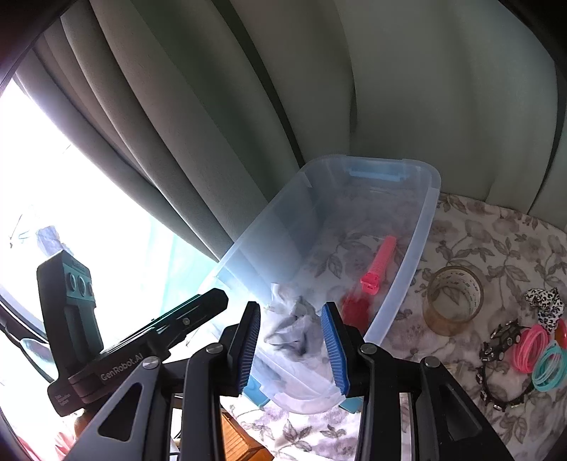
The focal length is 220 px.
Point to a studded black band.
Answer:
(496, 355)

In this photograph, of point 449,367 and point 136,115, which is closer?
point 136,115

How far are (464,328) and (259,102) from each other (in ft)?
1.487

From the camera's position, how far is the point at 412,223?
0.364 metres

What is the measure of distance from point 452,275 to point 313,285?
0.238 m

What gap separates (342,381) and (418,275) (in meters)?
0.304

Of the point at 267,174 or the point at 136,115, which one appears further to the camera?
the point at 267,174

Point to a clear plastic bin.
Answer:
(422, 227)

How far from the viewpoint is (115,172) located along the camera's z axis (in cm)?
23.0

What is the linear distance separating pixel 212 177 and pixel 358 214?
12.14 inches

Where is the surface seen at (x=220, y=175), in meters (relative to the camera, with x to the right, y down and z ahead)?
(-0.082, -0.091, 0.250)

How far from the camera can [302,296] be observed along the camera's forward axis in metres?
0.378

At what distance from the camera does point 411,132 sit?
0.935 ft

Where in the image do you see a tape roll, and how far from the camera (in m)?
[455, 300], 0.247 m

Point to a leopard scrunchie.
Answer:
(546, 305)

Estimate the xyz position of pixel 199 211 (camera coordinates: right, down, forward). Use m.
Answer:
(-0.116, -0.050, 0.268)

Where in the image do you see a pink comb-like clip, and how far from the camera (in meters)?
(381, 262), 0.328 meters

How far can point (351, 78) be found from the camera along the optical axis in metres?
0.262

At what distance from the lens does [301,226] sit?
36.6 cm

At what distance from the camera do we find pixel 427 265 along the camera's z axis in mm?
303

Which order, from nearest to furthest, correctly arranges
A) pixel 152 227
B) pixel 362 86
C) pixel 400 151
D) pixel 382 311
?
1. pixel 382 311
2. pixel 362 86
3. pixel 400 151
4. pixel 152 227

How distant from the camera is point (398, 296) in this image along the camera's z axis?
0.151 m
